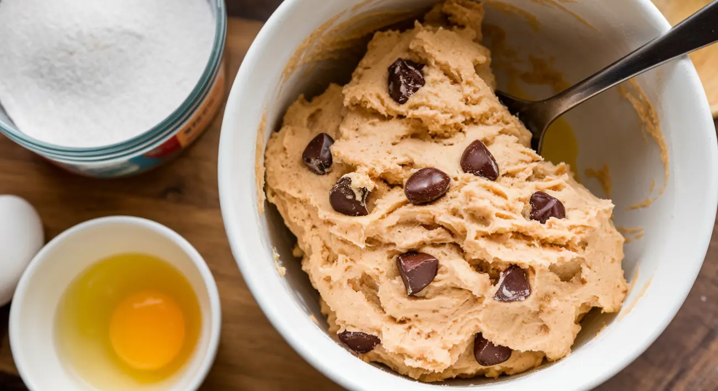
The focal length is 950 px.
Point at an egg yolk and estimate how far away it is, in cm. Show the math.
Location: (147, 330)
Endpoints: (140, 369), (154, 291)
Apparent span = √((154 - 140)² + (369 - 291)²) = 79 px
True span ≈ 3.6 cm
Depth = focal length × true span / apparent span = 950 × 3.6 / 79 = 43.3 cm
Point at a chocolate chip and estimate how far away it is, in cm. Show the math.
Location: (405, 79)
Endpoints: (397, 102), (411, 60)
Apparent span = √((411 - 397)² + (102 - 60)²) = 44 px
True span ≈ 1.7 cm
Depth = focal length × true span / apparent span = 950 × 1.7 / 44 = 36.7 cm
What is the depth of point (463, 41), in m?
0.380
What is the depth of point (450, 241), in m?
0.359
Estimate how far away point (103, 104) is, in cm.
40.5
